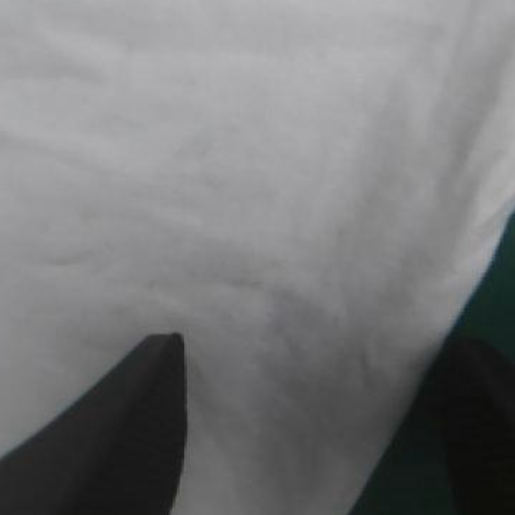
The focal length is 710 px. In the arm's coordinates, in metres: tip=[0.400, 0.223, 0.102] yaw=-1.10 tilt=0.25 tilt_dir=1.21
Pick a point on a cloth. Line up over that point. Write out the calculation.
Cloth: at (243, 120)
Spot straight below the gripper: (327, 356)
Offset right in the picture ≈ -0.017 m
Offset up in the picture ≈ 0.044 m
Picture right, in the arm's axes = (cos(yaw), sin(yaw)) = (cos(-1.10), sin(-1.10)) = (0.454, -0.891)
Picture up, in the arm's axes = (-sin(yaw), cos(yaw)) = (0.891, 0.454)
Move = offset right × picture right + offset up × picture up = -0.017 × (0.454, -0.891) + 0.044 × (0.891, 0.454) = (0.031, 0.035) m
Goal = tip + move = (0.400, 0.223) + (0.031, 0.035) = (0.431, 0.258) m
Length of the move = √(0.031² + 0.035²) = 0.047 m
Lined up to begin with (within 0.02 m)? 0.047 ≥ 0.02, so no
